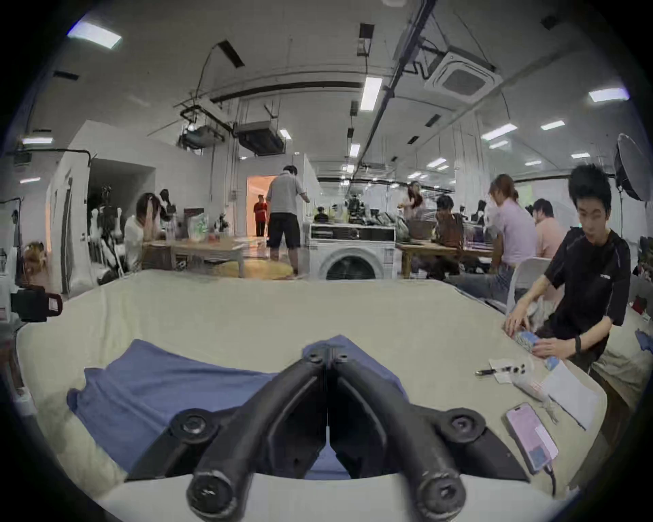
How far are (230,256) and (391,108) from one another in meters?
7.32

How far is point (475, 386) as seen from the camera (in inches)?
10.48

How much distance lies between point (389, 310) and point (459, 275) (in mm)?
889

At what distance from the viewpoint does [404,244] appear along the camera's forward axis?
129.0cm

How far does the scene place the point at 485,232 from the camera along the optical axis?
4.836 ft

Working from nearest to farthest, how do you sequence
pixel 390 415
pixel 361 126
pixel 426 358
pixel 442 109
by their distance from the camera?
pixel 390 415
pixel 426 358
pixel 442 109
pixel 361 126

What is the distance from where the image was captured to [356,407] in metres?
0.06

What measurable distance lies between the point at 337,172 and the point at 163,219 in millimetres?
6470

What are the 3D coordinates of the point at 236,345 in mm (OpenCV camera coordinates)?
(-225, 212, 424)

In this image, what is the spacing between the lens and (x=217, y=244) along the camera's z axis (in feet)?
3.72

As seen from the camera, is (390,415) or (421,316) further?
(421,316)

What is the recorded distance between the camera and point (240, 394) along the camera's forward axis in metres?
0.27

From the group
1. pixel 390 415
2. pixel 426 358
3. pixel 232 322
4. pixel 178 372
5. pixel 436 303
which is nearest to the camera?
pixel 390 415

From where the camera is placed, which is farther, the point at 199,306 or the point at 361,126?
the point at 361,126

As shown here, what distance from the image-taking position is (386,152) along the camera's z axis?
23.599 feet

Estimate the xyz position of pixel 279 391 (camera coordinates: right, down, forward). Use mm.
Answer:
(-19, 52, 65)

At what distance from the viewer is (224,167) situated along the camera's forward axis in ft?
16.83

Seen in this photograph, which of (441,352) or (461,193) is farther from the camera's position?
(461,193)

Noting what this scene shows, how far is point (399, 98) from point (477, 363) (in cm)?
729.1

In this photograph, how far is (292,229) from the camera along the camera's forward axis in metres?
2.60

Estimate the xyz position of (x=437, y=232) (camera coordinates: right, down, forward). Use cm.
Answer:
(87.2, -22.6, 135.6)

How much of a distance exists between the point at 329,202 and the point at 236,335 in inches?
298.73

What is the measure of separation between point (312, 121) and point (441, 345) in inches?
309.63
